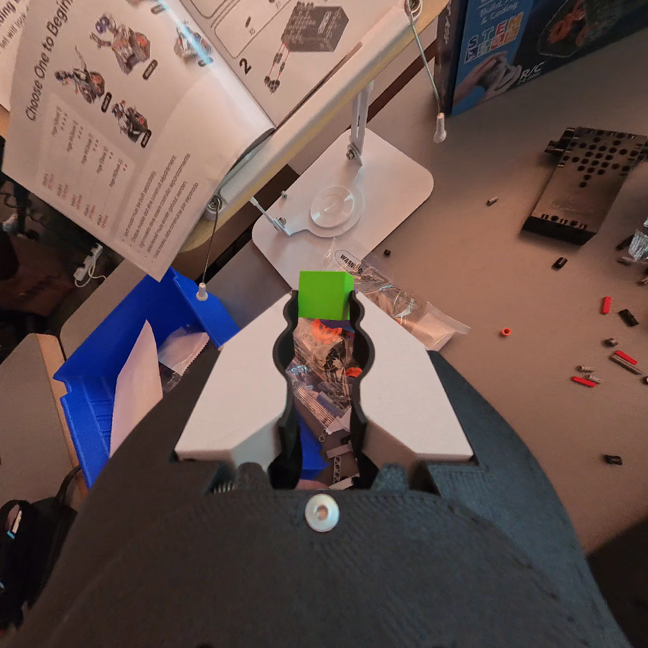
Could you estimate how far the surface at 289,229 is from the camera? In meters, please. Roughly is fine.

0.39 m.

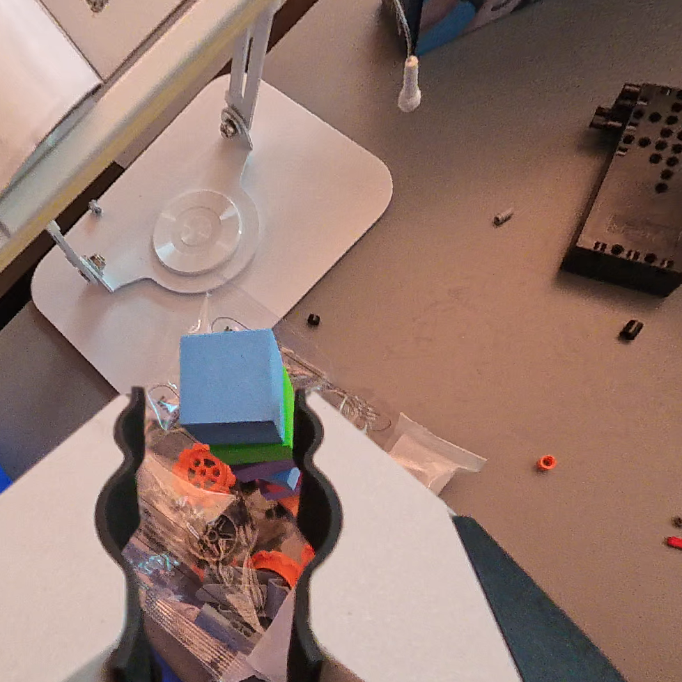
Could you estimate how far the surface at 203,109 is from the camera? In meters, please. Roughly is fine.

0.43 m.

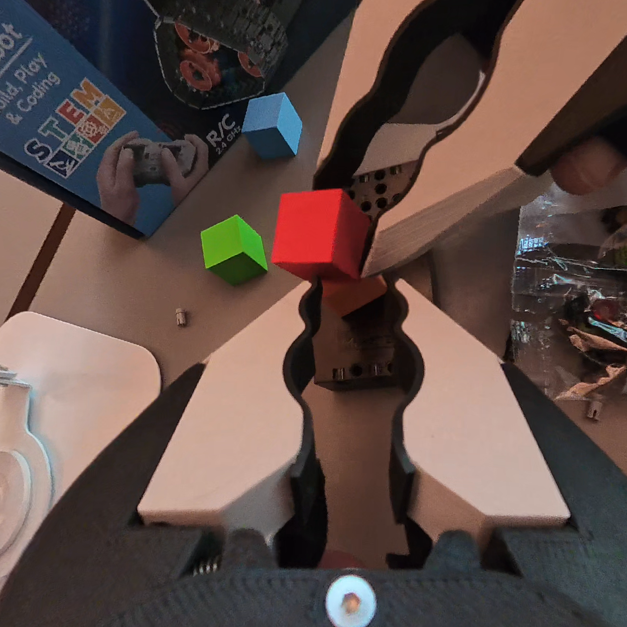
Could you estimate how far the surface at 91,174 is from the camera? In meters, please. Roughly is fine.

0.24 m.

